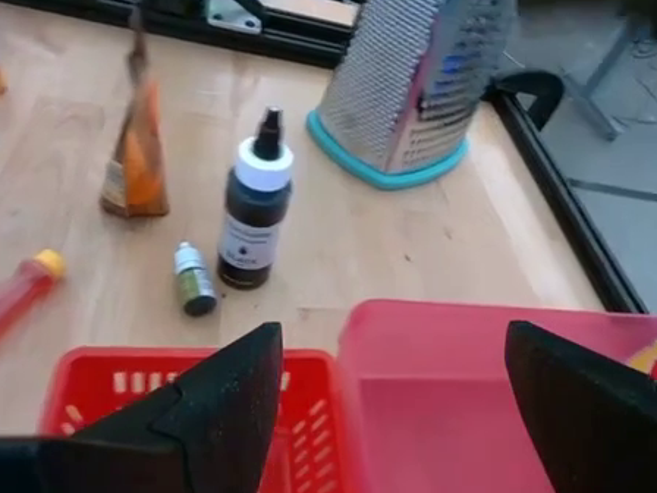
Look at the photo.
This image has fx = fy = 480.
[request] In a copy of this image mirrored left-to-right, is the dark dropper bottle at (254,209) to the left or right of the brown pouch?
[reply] left
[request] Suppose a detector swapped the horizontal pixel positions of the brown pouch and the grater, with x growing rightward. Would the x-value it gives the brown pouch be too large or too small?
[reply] too large
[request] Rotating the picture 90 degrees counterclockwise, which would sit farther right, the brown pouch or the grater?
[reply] the brown pouch
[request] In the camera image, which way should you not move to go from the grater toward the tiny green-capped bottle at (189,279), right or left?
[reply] right
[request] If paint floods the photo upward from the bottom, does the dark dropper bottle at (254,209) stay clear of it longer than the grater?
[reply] no
